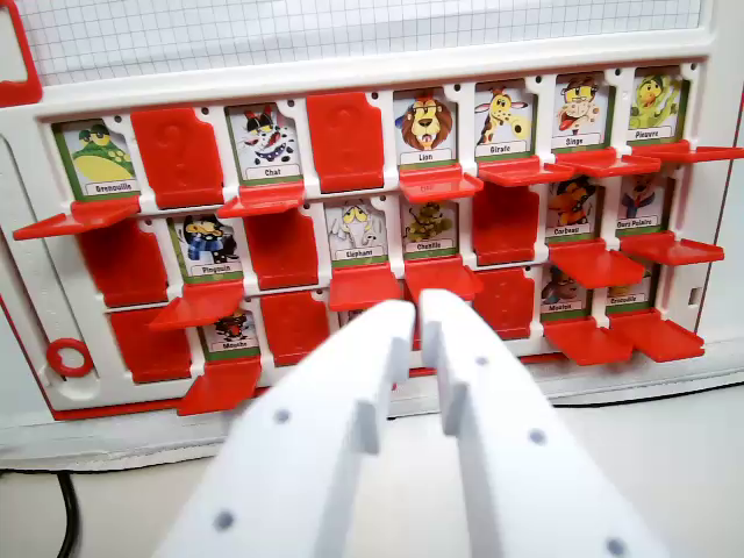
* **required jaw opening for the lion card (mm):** 25
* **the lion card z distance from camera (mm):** 163
